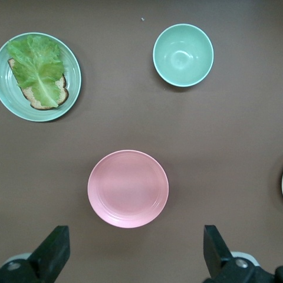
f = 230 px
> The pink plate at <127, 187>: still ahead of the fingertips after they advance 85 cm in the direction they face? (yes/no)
no
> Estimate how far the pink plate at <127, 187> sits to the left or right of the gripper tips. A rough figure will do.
5 cm to the left, approximately.
